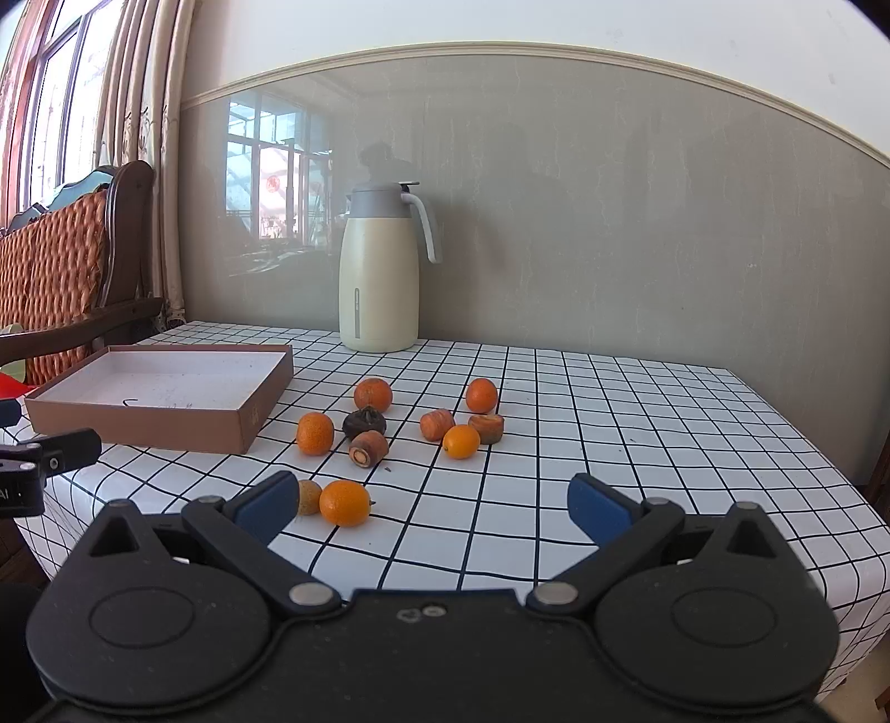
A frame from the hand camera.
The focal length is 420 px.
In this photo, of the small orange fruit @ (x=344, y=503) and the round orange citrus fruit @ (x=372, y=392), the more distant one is the round orange citrus fruit.
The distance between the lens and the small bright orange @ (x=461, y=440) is 371 millimetres.
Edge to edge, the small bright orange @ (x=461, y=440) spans 33 millimetres.
